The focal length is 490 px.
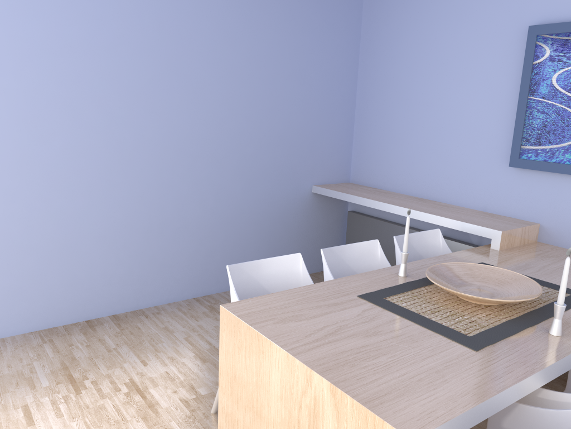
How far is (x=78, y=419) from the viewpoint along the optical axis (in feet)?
7.87

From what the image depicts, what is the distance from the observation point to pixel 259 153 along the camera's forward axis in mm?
4034

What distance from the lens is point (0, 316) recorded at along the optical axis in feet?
10.3

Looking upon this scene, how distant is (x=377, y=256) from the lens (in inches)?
114

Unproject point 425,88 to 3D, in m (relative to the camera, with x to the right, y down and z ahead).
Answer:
(1.11, -1.00, 3.92)

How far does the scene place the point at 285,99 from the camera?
4.08m

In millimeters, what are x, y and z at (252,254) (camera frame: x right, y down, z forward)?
(-282, 339, 4200)

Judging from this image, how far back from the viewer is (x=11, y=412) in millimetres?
2431

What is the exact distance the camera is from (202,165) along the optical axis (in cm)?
375

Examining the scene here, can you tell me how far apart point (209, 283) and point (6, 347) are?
1.48 metres

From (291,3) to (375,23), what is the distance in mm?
803

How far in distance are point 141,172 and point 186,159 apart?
0.35m

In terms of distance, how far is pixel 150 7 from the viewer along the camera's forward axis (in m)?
3.30

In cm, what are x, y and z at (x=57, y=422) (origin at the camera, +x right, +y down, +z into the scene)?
(-110, 100, 238)

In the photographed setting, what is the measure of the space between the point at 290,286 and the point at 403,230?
1868 millimetres

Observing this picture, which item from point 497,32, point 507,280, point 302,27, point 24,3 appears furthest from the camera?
point 302,27

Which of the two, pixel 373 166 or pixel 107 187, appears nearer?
pixel 107 187

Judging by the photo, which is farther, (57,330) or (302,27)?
(302,27)

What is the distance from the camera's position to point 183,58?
11.5 feet

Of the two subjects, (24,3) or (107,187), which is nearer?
(24,3)

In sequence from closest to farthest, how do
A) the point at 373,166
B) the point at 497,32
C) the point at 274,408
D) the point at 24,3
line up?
the point at 274,408
the point at 24,3
the point at 497,32
the point at 373,166

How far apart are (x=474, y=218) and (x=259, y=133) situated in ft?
5.79

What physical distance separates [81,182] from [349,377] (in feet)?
7.95
